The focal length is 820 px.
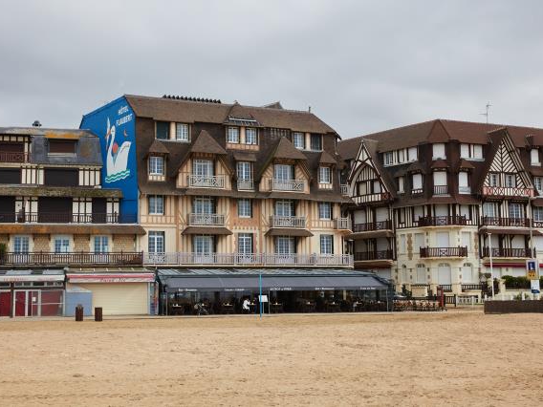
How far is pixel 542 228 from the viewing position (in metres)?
65.4

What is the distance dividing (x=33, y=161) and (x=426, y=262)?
2931cm

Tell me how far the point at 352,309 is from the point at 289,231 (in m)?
6.41

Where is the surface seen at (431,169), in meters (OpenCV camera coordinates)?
(12.04, -2.55, 61.86)

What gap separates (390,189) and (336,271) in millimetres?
14620

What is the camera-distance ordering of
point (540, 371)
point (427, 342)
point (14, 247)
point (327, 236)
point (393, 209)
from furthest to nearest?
point (393, 209)
point (327, 236)
point (14, 247)
point (427, 342)
point (540, 371)

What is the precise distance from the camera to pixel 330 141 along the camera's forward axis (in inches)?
2226

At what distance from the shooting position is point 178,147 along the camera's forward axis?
51.1 meters

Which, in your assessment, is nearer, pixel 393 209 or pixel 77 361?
pixel 77 361

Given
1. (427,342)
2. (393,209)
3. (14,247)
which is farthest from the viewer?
(393,209)

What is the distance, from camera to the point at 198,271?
156 feet

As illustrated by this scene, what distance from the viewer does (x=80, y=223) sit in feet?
159

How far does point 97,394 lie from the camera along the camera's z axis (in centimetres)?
1797

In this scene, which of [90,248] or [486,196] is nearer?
[90,248]

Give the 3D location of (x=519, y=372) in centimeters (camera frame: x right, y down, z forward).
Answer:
(650, 442, 2158)

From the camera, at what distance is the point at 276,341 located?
28.4m

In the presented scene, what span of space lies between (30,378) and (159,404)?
4542 mm

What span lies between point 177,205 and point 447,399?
3370 cm

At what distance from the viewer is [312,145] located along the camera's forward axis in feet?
183

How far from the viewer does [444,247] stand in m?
60.9

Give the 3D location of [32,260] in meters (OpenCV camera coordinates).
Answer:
(-13.50, 3.21, 46.16)

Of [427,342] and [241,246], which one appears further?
[241,246]

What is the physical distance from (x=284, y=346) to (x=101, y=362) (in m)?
6.66
